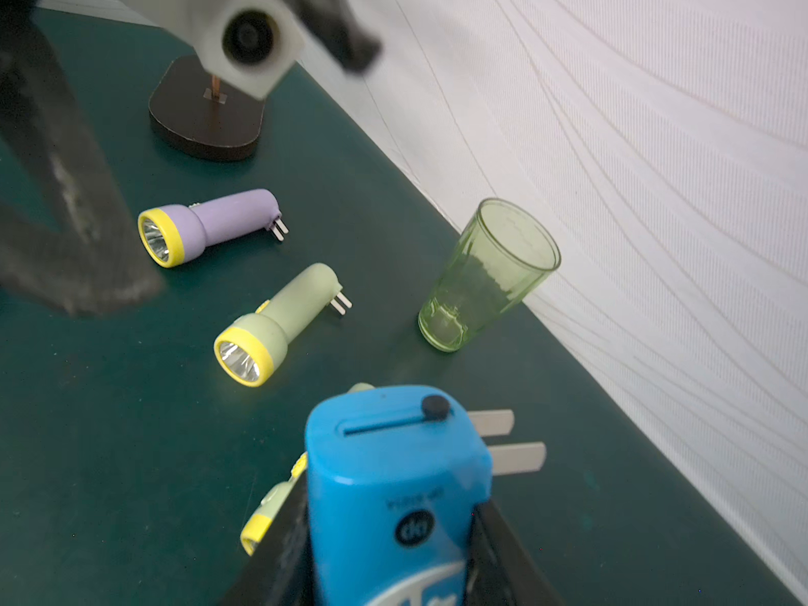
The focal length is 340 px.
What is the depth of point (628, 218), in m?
0.403
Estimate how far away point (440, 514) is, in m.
0.067
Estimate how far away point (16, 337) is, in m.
0.230
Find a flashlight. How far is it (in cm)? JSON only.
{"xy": [250, 345], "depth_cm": 25.4}
